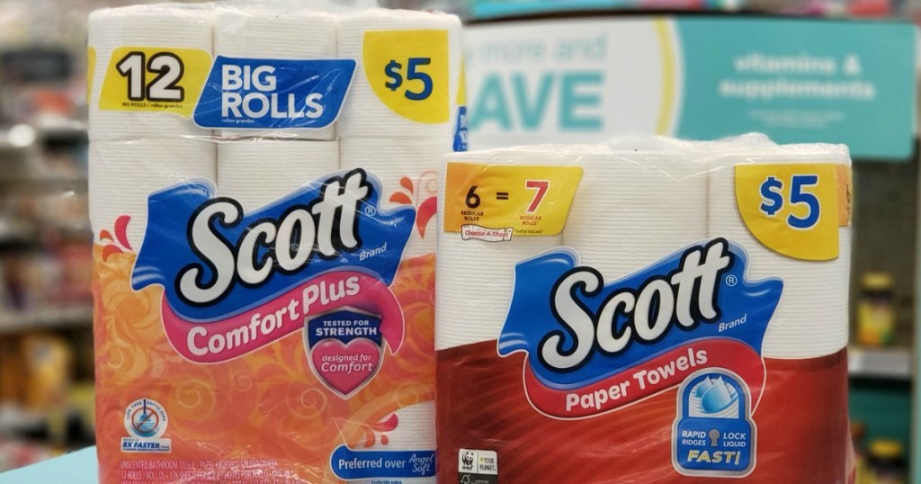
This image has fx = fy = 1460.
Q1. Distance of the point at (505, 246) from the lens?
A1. 1.151 metres

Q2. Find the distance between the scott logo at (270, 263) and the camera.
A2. 1.219 metres

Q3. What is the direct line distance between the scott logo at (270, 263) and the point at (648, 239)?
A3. 0.315 metres

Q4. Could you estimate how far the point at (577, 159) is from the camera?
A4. 1.143 metres

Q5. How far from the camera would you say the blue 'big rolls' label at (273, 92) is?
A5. 1.221 metres

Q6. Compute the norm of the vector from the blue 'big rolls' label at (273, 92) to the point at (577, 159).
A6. 0.266 metres

